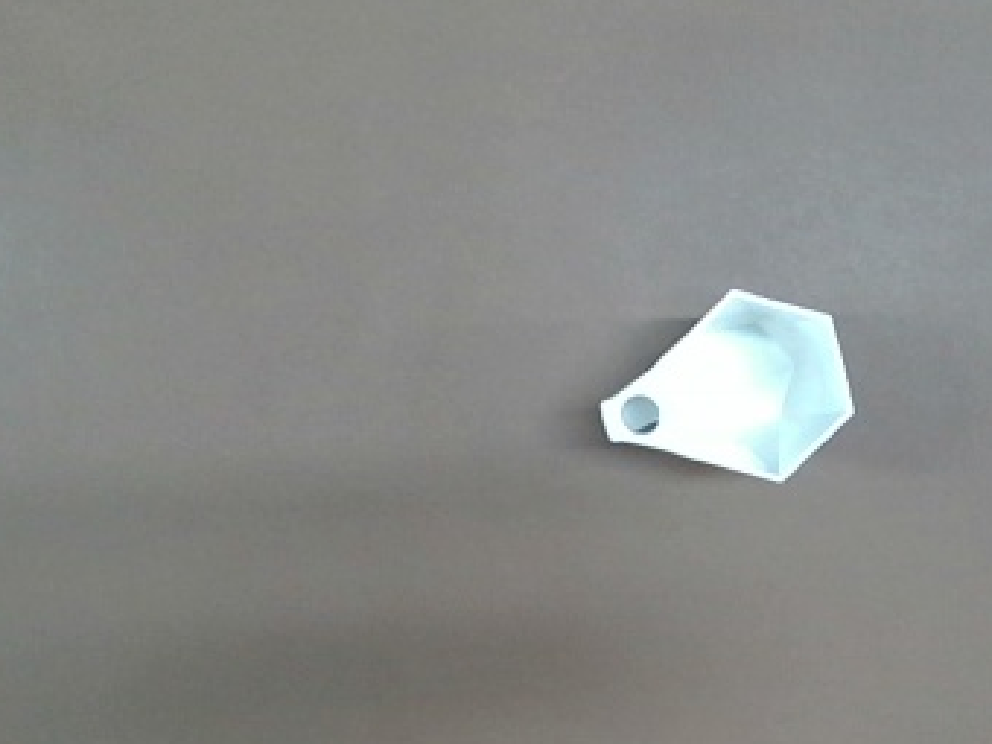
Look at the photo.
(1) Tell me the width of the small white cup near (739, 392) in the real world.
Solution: Around 9.5 cm, I'd say.
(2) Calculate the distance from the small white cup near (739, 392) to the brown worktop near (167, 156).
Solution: They're about 31.8 cm apart.
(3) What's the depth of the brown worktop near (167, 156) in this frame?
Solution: The depth is 57.6 cm.
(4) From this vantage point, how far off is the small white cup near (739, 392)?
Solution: About 54.5 cm.
